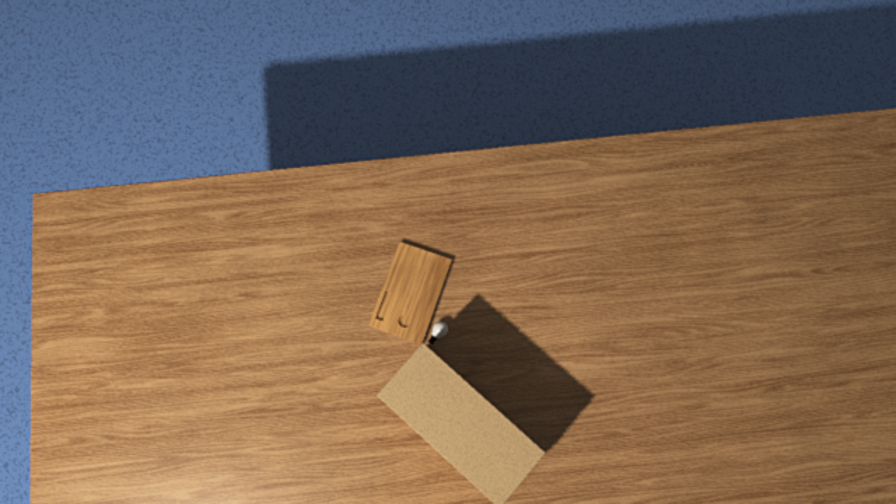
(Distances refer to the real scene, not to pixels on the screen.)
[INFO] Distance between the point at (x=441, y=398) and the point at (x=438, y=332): 0.13 m
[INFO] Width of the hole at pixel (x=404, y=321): 0.02 m
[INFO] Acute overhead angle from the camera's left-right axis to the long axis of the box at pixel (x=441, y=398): 42 deg
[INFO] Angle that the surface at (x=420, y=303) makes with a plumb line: 90 deg
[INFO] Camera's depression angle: 80 deg
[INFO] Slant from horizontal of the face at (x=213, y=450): 0 deg
